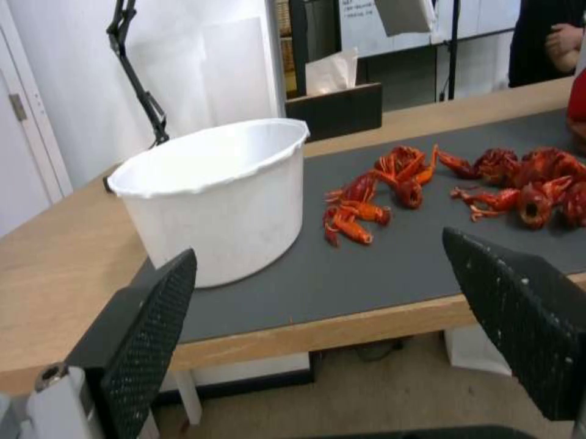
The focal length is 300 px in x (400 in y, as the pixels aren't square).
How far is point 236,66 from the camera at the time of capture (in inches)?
31.92

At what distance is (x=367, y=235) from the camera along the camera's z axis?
0.328 metres

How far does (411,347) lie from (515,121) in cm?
84.2

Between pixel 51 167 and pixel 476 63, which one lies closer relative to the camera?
pixel 51 167

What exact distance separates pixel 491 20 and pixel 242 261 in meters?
2.707

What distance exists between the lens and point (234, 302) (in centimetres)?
30.4

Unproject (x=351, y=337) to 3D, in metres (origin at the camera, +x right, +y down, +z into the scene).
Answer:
(0.052, 0.078, 0.268)

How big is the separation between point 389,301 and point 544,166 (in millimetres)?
245

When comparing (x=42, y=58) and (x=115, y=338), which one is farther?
(x=42, y=58)

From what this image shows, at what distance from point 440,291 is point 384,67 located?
294.1cm

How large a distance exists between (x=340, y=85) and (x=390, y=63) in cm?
242.6

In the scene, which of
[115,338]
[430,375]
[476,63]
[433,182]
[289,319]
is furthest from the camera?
[476,63]

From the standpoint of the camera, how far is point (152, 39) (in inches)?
32.15

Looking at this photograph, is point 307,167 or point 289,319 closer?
point 289,319

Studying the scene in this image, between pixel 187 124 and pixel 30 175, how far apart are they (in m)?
0.417

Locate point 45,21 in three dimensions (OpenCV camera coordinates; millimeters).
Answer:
(-667, -407, 797)

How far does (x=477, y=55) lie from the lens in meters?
2.424

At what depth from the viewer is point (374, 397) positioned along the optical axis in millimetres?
1098

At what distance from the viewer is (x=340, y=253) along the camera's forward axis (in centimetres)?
32.7

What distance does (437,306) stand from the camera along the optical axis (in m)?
0.252

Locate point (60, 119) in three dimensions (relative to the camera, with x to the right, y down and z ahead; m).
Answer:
(-0.703, -0.233, 0.894)

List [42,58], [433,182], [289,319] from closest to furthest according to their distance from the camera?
[289,319]
[433,182]
[42,58]

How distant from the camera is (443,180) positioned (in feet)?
1.350
